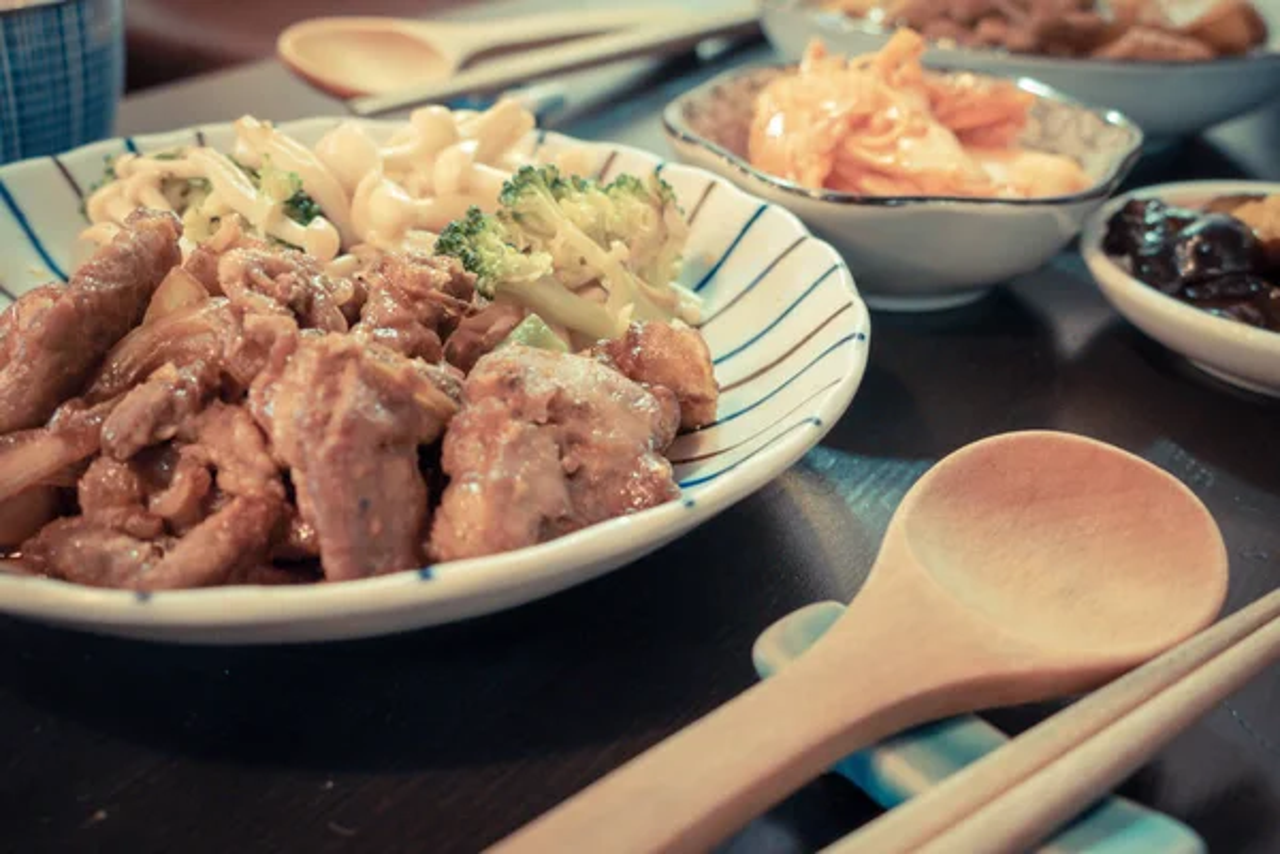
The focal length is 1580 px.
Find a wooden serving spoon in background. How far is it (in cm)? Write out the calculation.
Position in the image: (425, 43)
Edge pixels: (284, 60), (651, 18)
Size in the image = √((651 - 284)² + (60 - 18)²) = 369 px
Actual size ≈ 12.6 cm
Distance from the camera = focal length × actual size / size in the image = 1580 × 12.6 / 369 = 54.0 cm
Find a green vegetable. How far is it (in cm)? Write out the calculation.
Position in the image: (579, 248)
Edge pixels: (446, 231), (679, 263)
Size in the image = √((679 - 446)² + (263 - 231)²) = 235 px
Actual size ≈ 5.2 cm
Distance from the camera = focal length × actual size / size in the image = 1580 × 5.2 / 235 = 35.0 cm
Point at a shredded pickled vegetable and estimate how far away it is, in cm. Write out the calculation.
Position in the image: (903, 129)
Edge pixels: (758, 107), (1086, 176)
Size in the image = √((1086 - 758)² + (176 - 107)²) = 335 px
Actual size ≈ 8.6 cm
Distance from the camera = focal length × actual size / size in the image = 1580 × 8.6 / 335 = 40.6 cm
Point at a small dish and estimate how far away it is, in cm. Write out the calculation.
Position in the image: (916, 225)
Edge pixels: (677, 152), (1086, 216)
Size in the image = √((1086 - 677)² + (216 - 152)²) = 414 px
Actual size ≈ 10.0 cm
Distance from the camera = focal length × actual size / size in the image = 1580 × 10.0 / 414 = 38.2 cm
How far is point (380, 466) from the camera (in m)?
0.267
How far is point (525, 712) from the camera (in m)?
0.270
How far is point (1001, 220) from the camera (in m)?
0.365
